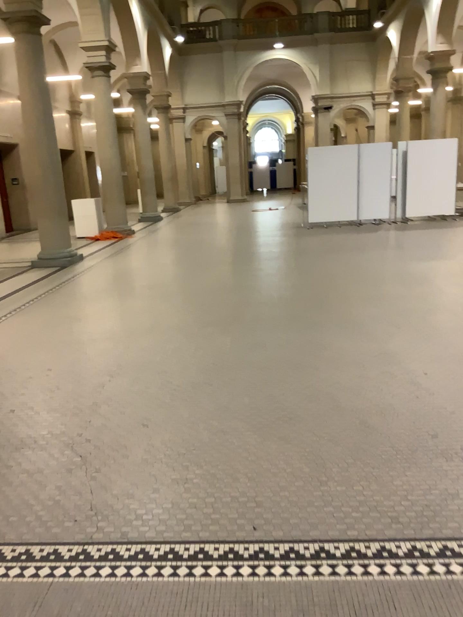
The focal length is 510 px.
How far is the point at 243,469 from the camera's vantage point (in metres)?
2.69

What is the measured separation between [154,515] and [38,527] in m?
0.52

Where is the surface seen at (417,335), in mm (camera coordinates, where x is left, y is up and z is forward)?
(-1649, -294, 4547)

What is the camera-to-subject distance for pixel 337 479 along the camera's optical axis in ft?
8.40

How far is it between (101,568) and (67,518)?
40 centimetres

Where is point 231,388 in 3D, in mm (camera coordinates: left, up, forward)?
(-7, -626, 3729)

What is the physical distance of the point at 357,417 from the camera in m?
3.19

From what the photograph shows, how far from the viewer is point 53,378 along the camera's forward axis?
13.5 feet

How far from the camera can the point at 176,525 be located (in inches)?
90.2

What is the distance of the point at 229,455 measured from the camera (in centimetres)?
284

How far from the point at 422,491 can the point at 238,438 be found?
3.41ft

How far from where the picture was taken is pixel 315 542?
2.12 m

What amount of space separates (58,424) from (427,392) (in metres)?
2.45

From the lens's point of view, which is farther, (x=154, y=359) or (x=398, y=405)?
(x=154, y=359)

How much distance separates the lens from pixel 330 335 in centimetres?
470

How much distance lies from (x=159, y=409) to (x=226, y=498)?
1115 mm

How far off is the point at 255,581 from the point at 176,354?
267cm

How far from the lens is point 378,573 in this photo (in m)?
1.98

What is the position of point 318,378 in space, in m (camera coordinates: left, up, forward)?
(-0.65, -0.57, 3.80)
